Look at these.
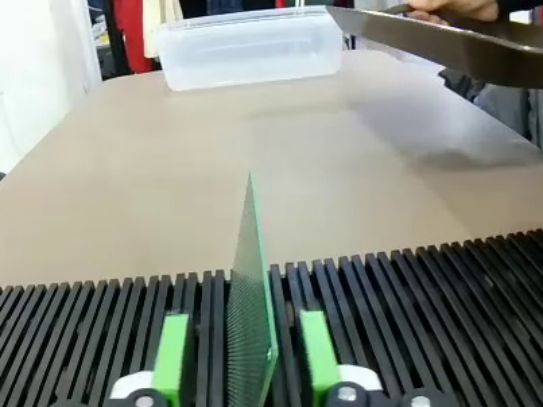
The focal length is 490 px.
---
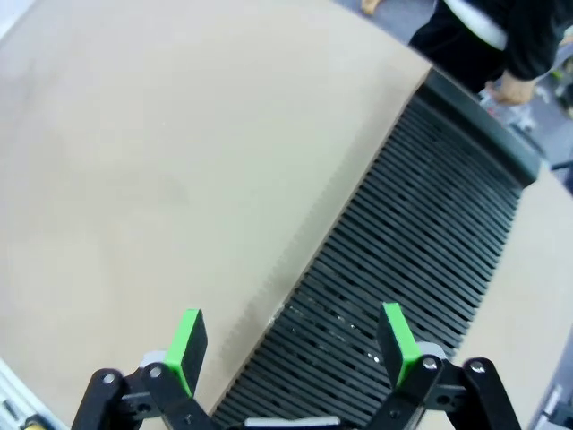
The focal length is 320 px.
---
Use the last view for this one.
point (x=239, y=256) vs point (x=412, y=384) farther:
point (x=239, y=256)
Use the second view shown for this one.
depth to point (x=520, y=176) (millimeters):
307
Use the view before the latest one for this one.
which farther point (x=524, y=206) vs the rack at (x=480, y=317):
point (x=524, y=206)
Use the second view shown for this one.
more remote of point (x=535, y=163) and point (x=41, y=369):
point (x=535, y=163)
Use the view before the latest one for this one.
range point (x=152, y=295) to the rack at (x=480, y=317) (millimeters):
174
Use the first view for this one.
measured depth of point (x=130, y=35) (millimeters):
2009
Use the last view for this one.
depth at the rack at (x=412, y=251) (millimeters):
291
